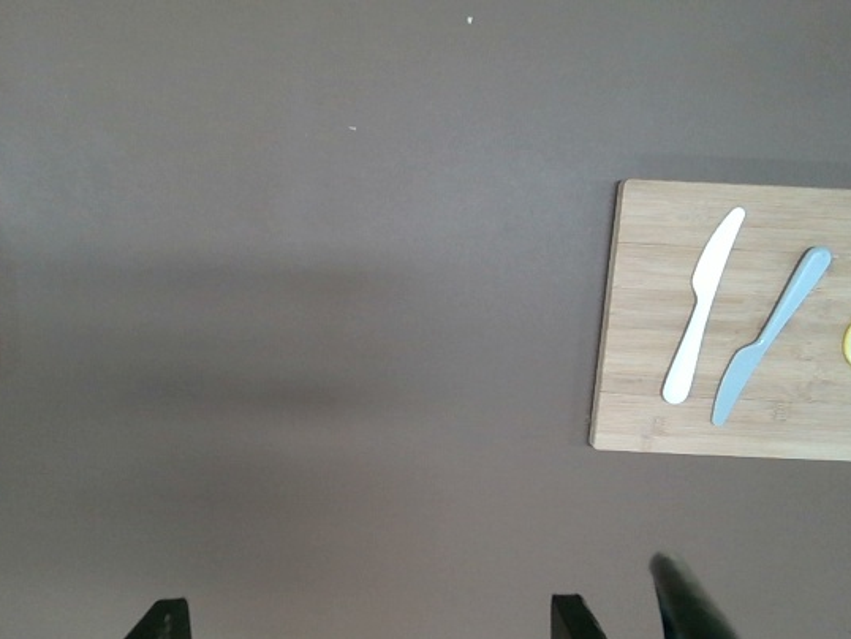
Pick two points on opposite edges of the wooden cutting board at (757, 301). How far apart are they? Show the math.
Actual size ≈ 23.8 cm
Opposite edges: (750, 456), (763, 187)
Apparent size = √((763 − 750)² + (456 − 187)²) = 269 px
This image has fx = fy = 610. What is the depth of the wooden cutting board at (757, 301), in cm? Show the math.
Distance = focal length × actual size / apparent size = 610 × 23.8 / 269 = 54.0 cm
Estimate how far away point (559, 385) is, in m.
0.560
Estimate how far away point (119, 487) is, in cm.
58.6
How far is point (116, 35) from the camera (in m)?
0.495
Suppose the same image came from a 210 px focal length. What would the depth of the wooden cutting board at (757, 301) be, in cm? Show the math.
Distance = focal length × actual size / apparent size = 210 × 23.8 / 269 = 18.6 cm
